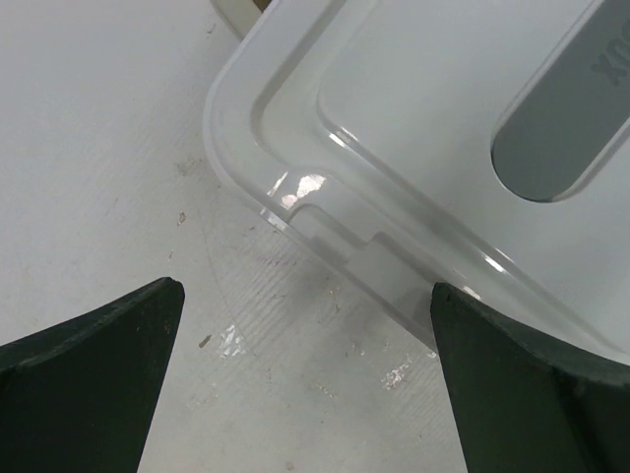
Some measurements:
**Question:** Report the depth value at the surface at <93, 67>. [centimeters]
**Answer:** That's 32.1 centimeters.

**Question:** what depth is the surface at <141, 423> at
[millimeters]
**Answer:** Estimated at 119 millimeters.

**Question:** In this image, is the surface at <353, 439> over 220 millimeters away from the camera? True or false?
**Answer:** true

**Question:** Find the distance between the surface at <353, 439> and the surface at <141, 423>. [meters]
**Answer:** 0.222 meters or so.

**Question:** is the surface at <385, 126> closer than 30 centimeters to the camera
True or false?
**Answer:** true

